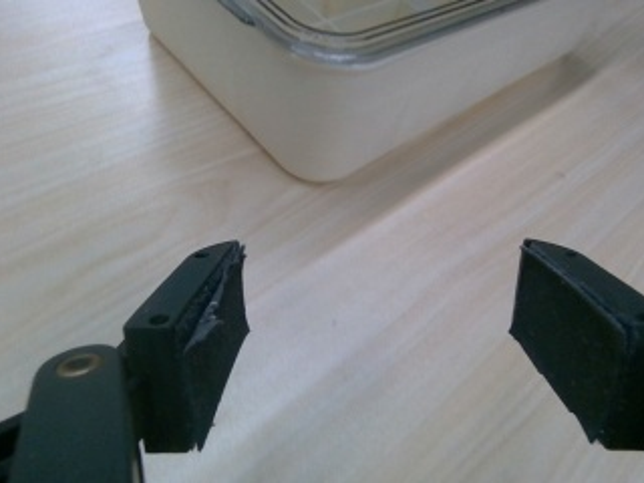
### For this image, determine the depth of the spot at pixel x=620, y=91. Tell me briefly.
Somewhere near 0.324 m.

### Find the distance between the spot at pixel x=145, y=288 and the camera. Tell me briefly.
0.191 m or so.

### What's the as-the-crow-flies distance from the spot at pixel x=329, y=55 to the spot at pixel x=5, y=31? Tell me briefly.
That's roughly 0.230 m.

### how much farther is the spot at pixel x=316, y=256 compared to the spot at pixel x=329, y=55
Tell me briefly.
Roughly 0.046 m farther from the camera.

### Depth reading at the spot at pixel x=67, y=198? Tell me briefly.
0.211 m, roughly.

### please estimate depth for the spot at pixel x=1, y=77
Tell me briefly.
It's about 0.249 m away.

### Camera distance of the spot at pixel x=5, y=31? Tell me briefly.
Roughly 0.271 m from the viewpoint.

